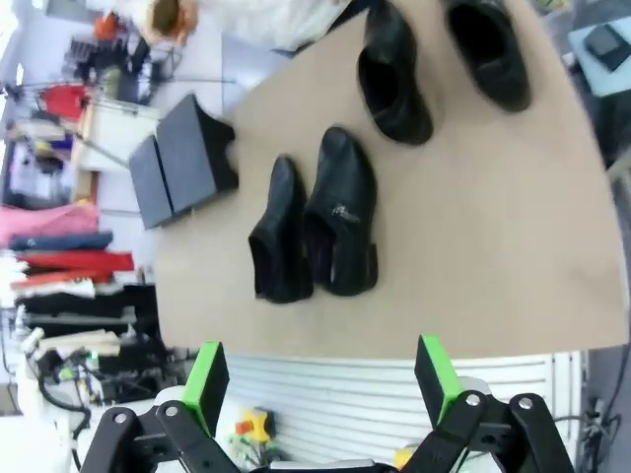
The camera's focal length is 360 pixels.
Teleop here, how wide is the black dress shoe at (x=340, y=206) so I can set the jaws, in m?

Around 0.101m across.

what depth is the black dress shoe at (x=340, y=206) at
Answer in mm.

494mm from the camera.

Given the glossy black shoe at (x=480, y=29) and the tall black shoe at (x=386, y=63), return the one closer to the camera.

The glossy black shoe.

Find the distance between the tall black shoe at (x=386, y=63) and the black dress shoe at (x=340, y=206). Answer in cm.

Straight line: 20.5cm.

